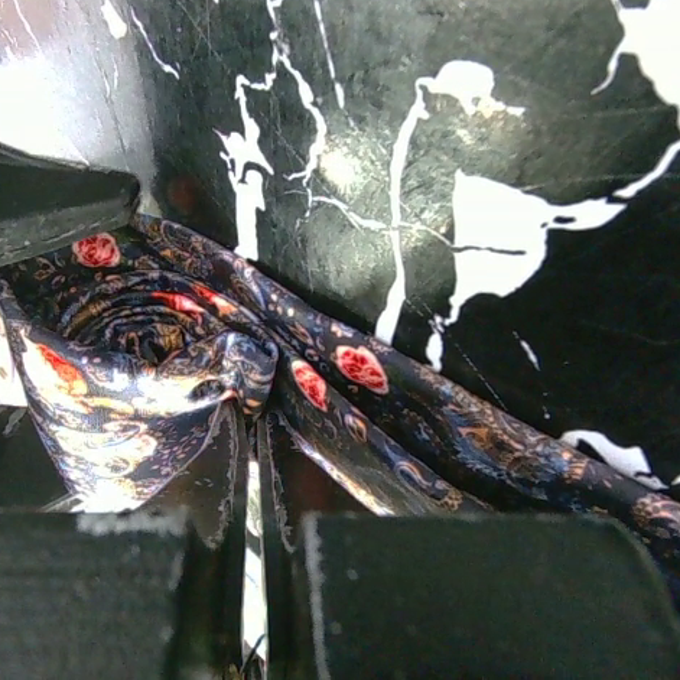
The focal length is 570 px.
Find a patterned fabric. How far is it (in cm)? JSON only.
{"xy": [142, 327], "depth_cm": 13.9}
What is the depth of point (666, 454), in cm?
7.3
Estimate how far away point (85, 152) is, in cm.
15.2
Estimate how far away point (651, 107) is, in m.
0.051
